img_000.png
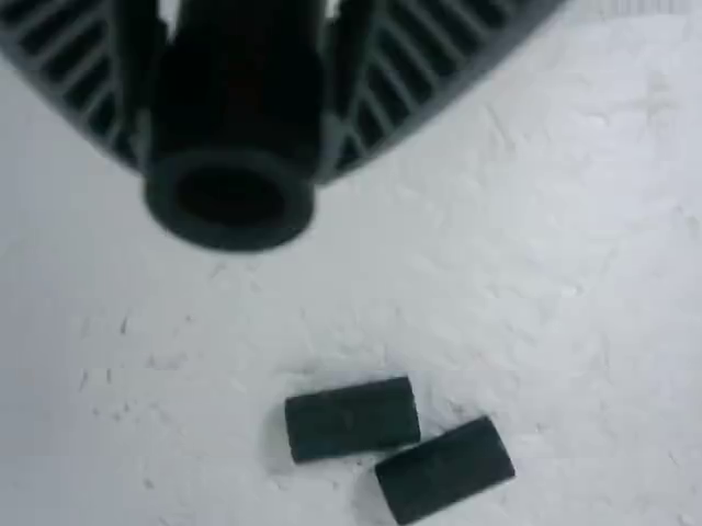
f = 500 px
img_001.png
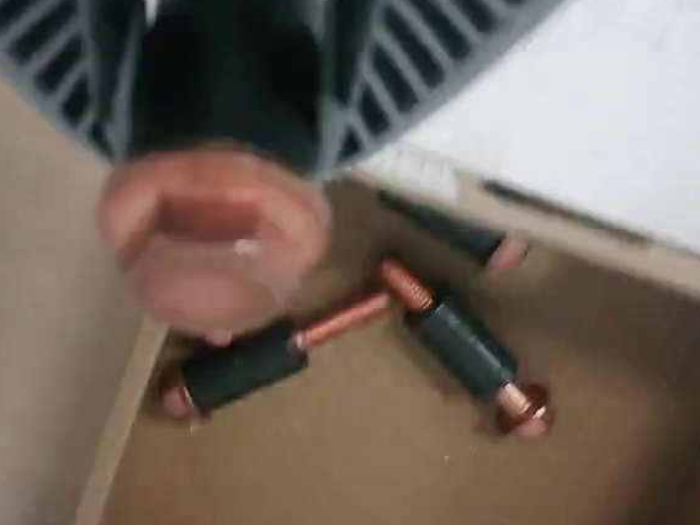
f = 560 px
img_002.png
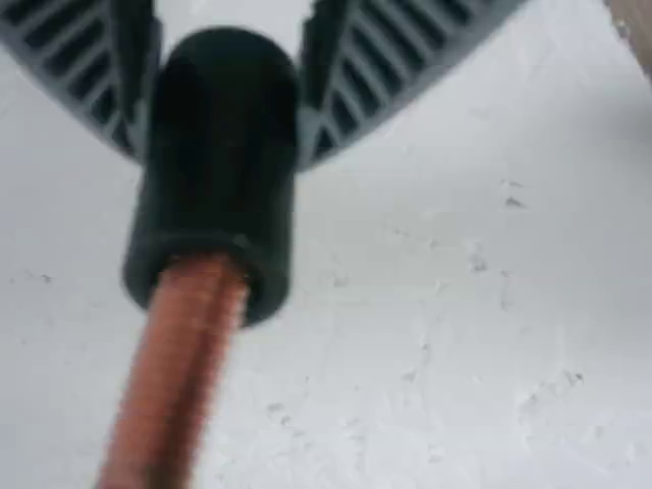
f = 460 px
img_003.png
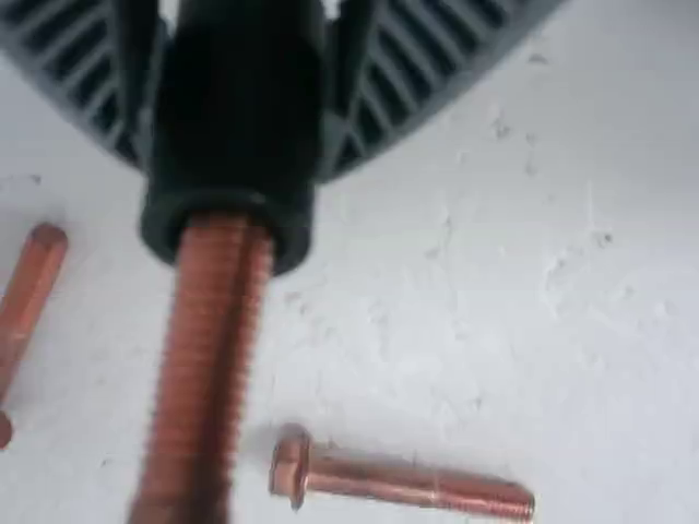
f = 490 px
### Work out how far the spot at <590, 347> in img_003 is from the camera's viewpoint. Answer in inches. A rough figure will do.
8 inches

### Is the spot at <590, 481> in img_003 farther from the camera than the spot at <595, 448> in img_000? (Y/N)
N

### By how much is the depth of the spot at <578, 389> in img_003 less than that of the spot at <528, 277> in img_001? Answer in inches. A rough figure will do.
2 inches

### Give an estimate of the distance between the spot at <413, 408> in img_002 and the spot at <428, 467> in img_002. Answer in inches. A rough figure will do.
1 inch

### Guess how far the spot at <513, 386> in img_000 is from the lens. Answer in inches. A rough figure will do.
10 inches

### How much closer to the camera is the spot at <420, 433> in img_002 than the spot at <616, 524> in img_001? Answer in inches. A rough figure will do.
2 inches

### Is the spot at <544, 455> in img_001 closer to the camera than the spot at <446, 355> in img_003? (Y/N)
N

